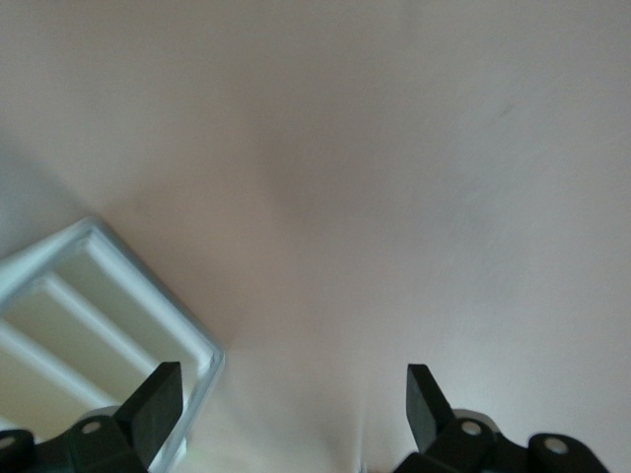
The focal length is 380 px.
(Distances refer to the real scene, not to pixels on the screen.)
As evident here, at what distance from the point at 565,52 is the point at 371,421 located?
550 millimetres

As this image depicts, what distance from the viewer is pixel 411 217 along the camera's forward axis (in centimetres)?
34.1

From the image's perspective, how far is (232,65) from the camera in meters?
0.300

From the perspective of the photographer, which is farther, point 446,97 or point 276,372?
point 276,372

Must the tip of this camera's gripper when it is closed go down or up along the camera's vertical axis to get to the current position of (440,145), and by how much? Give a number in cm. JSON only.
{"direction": "up", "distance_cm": 13.6}

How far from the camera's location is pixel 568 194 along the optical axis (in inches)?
11.35

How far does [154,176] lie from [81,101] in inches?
3.69

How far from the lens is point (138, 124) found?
0.362 m

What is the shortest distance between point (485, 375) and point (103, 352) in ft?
1.554

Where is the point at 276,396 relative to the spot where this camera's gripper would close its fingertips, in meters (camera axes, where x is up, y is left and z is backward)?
(-0.200, 0.061, -0.477)

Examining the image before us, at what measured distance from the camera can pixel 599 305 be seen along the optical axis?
1.128ft

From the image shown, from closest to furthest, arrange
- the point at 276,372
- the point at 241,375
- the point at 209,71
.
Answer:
the point at 209,71 → the point at 276,372 → the point at 241,375

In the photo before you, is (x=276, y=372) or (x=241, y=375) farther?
(x=241, y=375)

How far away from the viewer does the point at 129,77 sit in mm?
333

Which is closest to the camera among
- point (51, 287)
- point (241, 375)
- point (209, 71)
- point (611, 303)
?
point (209, 71)

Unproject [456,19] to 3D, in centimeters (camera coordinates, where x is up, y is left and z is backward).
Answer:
(14.0, -8.7, -23.9)

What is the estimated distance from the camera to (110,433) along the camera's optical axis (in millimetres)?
101

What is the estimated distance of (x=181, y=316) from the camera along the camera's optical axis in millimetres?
548

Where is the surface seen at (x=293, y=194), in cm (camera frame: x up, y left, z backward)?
(4.4, 2.4, -36.3)

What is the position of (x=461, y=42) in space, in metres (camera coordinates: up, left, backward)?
(0.128, -0.093, -0.246)

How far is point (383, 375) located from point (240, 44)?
426 millimetres

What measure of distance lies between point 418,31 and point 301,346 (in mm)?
405

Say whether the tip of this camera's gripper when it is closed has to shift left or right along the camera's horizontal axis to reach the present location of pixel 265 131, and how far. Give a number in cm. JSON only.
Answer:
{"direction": "left", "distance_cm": 3.5}

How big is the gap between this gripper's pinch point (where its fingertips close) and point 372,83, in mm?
216

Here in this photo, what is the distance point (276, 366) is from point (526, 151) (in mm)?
449

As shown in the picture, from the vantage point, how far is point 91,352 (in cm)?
47.9
